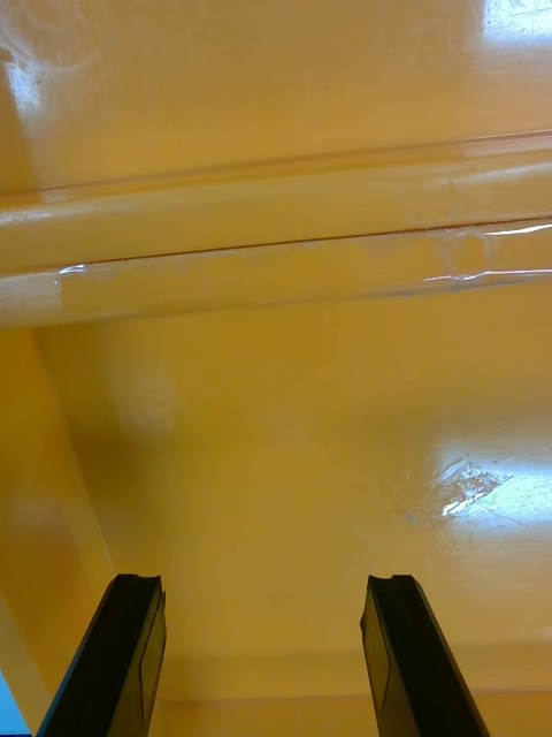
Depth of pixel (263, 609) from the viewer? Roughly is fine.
Approx. 25cm
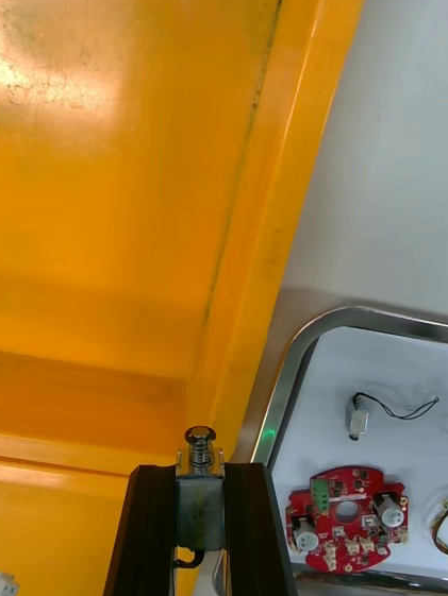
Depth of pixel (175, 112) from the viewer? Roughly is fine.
Approx. 22cm
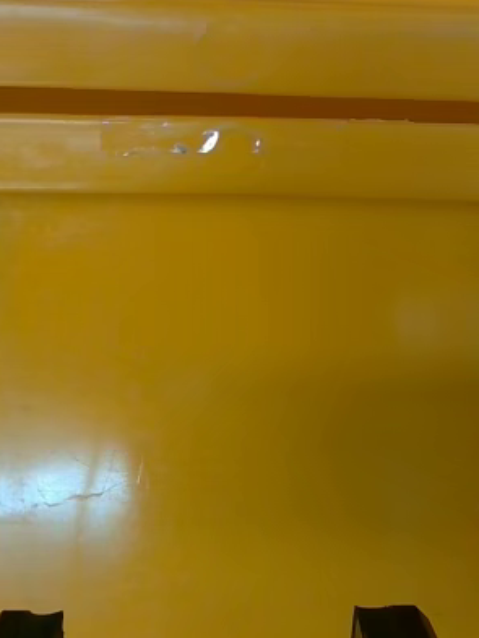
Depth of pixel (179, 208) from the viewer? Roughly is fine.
Approx. 19cm
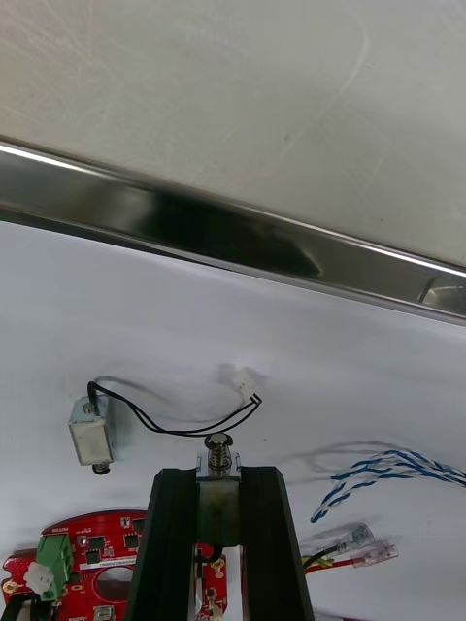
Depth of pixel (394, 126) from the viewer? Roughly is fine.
Approx. 10cm
